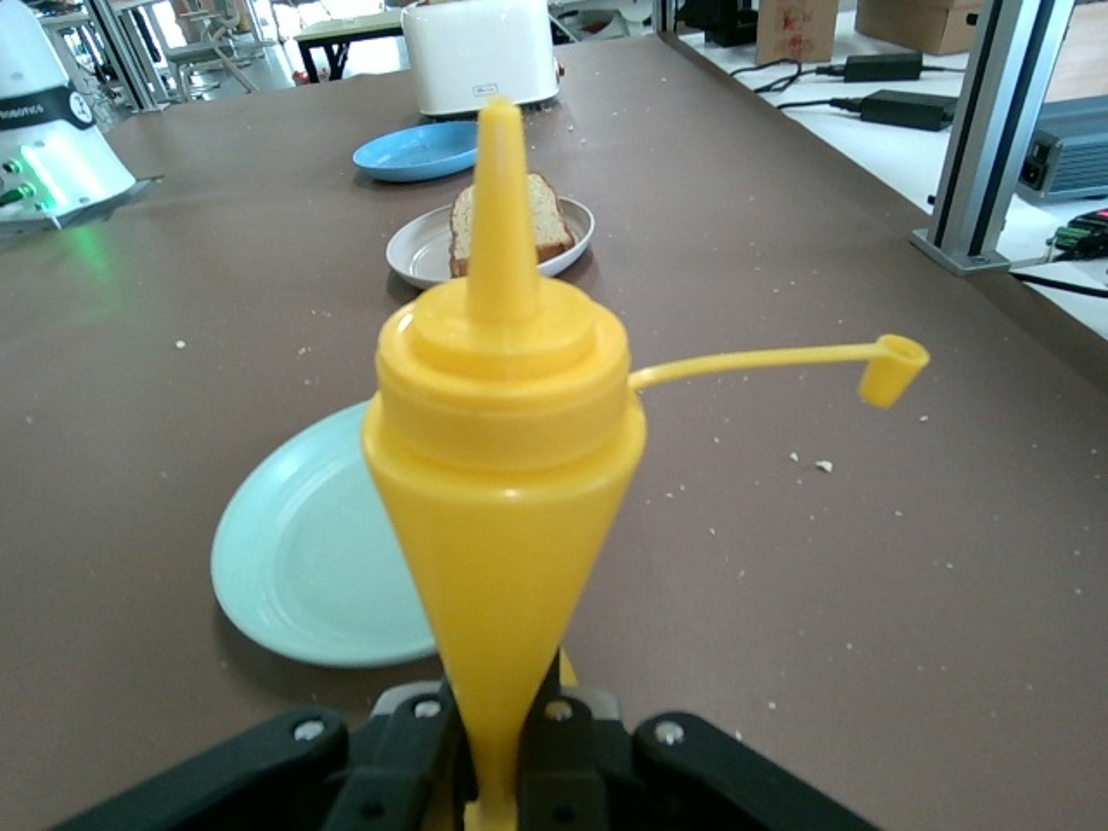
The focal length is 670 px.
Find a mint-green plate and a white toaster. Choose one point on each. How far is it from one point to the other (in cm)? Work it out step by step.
Mint-green plate: at (309, 570), depth: about 35.5 cm
White toaster: at (475, 51), depth: about 101.1 cm
Difference in the image plane: about 63.9 cm
Depth difference = 101.1 - 35.5 = 65.6 cm
Total distance = sqrt(difference in the image plane^2 + depth difference^2) = sqrt(63.9^2 + 65.6^2) = 91.6 cm
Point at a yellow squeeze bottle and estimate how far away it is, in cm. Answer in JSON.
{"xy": [506, 425], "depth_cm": 8.9}
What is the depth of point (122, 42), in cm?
141.1
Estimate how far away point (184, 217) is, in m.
0.87
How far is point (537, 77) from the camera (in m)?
1.05
